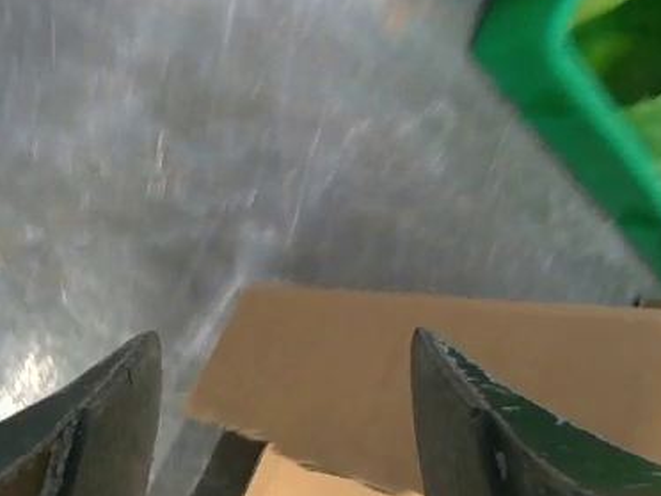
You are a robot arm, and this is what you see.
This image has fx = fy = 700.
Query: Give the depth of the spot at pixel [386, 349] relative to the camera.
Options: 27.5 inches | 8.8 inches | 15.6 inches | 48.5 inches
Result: 8.8 inches
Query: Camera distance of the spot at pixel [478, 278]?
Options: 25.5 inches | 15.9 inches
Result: 15.9 inches
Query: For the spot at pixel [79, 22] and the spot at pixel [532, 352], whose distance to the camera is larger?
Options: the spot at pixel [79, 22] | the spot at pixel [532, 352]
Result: the spot at pixel [79, 22]
